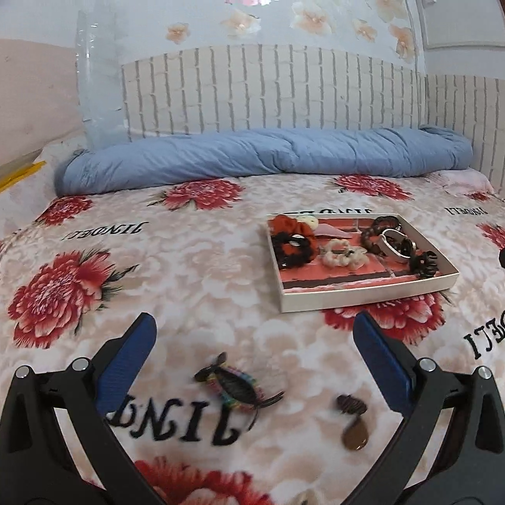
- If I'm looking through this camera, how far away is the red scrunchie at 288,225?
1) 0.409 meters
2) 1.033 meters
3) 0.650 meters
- 1) 0.409 meters
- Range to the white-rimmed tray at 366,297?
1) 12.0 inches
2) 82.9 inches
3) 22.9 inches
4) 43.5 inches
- 1) 12.0 inches
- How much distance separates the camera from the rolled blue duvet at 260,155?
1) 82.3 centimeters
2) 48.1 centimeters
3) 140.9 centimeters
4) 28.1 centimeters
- 1) 82.3 centimeters
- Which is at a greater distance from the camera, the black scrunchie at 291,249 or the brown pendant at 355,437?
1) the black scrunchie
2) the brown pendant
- 1) the black scrunchie
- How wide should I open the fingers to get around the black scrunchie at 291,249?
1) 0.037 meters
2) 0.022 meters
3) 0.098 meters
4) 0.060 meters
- 4) 0.060 meters
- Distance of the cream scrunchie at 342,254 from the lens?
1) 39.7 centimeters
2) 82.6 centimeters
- 1) 39.7 centimeters
